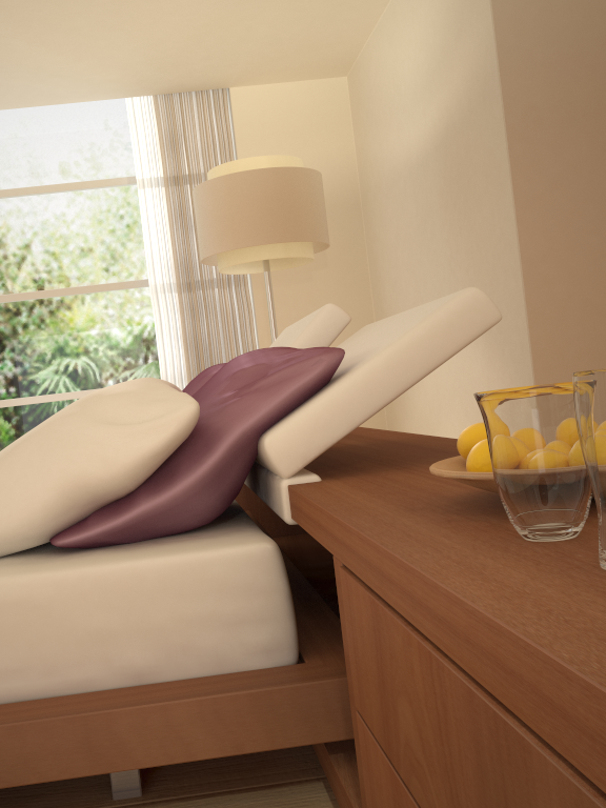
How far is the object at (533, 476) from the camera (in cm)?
87.6
